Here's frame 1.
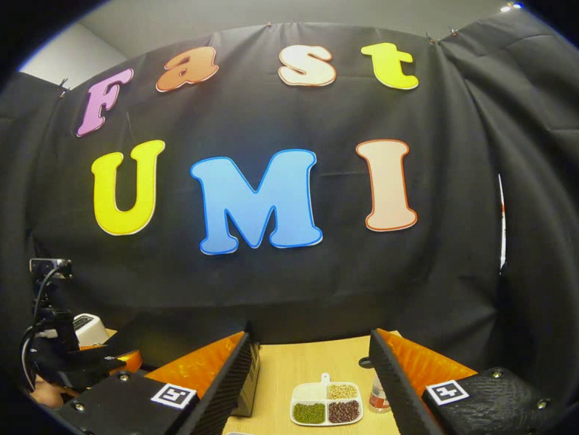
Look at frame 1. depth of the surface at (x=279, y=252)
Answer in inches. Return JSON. {"estimate_in": 24}
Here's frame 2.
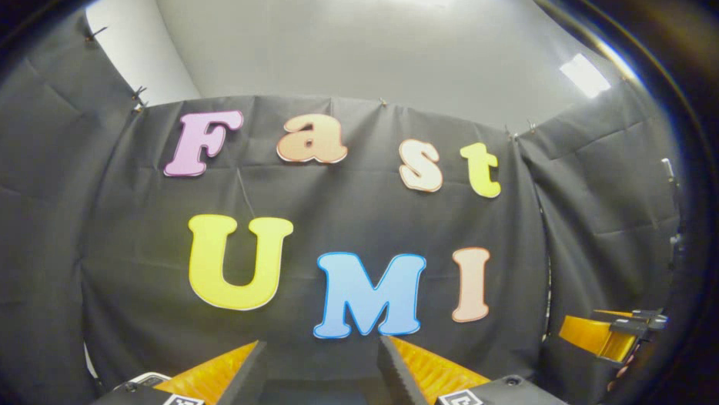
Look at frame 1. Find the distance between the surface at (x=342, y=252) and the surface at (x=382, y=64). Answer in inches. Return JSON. {"estimate_in": 30}
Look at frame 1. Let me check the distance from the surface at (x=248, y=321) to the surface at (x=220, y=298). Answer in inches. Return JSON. {"estimate_in": 5}
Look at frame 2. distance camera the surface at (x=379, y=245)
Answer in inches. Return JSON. {"estimate_in": 31}
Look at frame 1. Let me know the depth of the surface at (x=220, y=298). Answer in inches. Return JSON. {"estimate_in": 24}
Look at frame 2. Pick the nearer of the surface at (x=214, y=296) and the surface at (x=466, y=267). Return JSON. {"estimate": "surface at (x=214, y=296)"}
